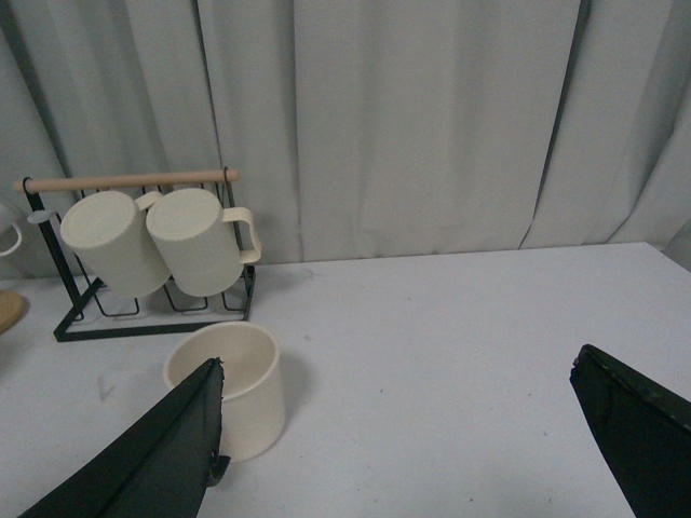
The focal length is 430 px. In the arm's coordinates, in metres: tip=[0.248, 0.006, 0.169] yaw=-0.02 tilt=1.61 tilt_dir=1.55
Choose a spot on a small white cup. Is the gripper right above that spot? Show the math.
Small white cup: pixel (104, 227)
Spot straight below the gripper: below the image
Error right in the image ≈ -0.253 m
Error up in the image ≈ 0.314 m
Image right, in the arm's axes = (cos(yaw), sin(yaw)) = (cos(-0.02), sin(-0.02)) = (1.000, -0.020)
Image up, in the arm's axes = (-sin(yaw), cos(yaw)) = (0.020, 1.000)
Move = error right × image right + error up × image up = -0.253 × (1.000, -0.020) + 0.314 × (0.020, 1.000) = (-0.247, 0.319) m
New position = tip + move = (0.248, 0.006) + (-0.247, 0.319) = (0.001, 0.325) m
Length of the move = √((-0.247)² + 0.319²) = 0.403 m
Lined up (within 0.02 m)? 0.403 ≥ 0.02, so no
